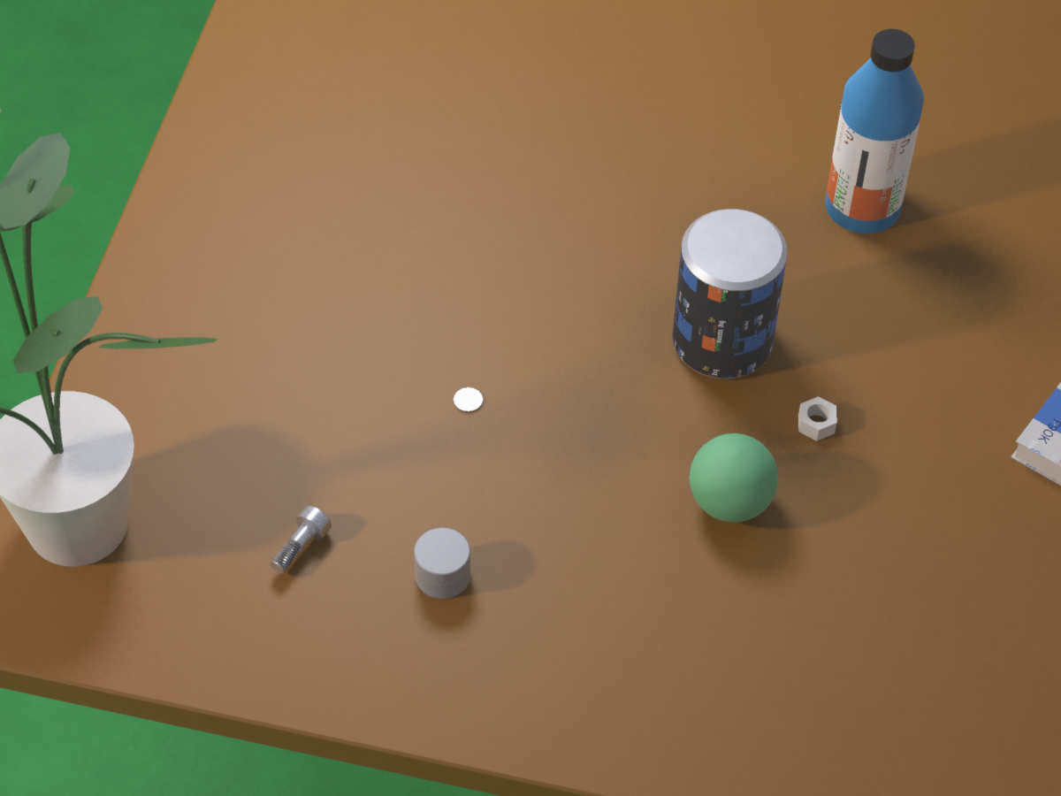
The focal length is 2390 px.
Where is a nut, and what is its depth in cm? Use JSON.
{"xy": [818, 409], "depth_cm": 171.4}
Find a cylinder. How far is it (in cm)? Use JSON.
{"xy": [442, 562], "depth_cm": 160.4}
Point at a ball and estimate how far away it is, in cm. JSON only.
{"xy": [733, 478], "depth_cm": 161.9}
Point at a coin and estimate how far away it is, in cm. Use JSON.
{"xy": [468, 400], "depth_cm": 172.1}
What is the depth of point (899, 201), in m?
1.808
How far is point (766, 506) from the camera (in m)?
1.639
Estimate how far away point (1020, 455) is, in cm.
169.4
